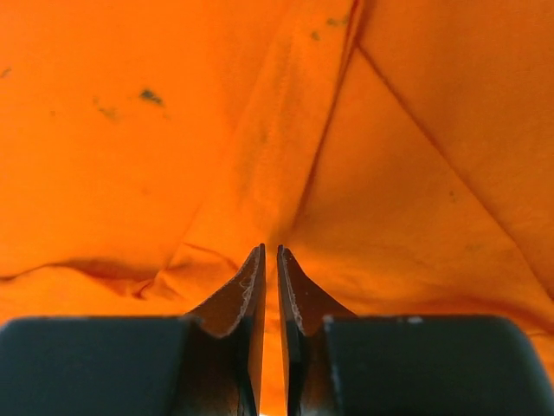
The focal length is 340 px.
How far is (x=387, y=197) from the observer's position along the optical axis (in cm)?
13.2

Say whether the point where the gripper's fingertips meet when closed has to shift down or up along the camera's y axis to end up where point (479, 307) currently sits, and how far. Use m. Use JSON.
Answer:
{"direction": "down", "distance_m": 0.019}

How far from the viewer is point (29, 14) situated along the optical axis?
0.175 metres

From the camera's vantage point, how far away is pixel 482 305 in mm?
134

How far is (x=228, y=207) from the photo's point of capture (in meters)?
0.163

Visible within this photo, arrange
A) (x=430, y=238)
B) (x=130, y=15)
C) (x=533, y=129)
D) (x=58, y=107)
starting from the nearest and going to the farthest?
(x=533, y=129) < (x=430, y=238) < (x=130, y=15) < (x=58, y=107)

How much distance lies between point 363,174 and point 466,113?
0.040 meters

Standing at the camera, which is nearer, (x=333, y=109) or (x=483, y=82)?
(x=483, y=82)

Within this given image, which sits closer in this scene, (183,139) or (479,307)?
(479,307)

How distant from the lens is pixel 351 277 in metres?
0.151

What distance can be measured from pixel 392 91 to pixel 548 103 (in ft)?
0.153

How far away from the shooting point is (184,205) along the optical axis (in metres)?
0.179

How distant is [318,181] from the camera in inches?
5.59

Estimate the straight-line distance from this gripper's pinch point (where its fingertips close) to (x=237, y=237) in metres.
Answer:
0.026

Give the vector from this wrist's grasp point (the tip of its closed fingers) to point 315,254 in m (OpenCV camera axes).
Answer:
(0.020, 0.000, 0.005)

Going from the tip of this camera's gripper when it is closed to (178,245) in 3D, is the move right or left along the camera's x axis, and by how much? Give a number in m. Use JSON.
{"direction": "left", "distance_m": 0.053}

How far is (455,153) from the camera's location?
119 mm

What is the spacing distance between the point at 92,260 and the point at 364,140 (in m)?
0.201

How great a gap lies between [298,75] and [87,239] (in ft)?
0.593

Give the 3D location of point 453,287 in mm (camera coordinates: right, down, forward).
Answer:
(71, 32, 135)

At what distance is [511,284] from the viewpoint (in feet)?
0.412

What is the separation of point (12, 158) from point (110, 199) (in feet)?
0.288

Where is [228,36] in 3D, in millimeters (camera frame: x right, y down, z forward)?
(-19, -70, 137)

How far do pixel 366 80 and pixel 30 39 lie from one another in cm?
18.2

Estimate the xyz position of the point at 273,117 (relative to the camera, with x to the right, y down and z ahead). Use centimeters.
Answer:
(-0.1, -3.7, 13.7)

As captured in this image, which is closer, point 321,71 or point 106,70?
point 321,71

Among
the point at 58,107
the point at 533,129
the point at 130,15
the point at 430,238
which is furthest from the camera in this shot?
the point at 58,107
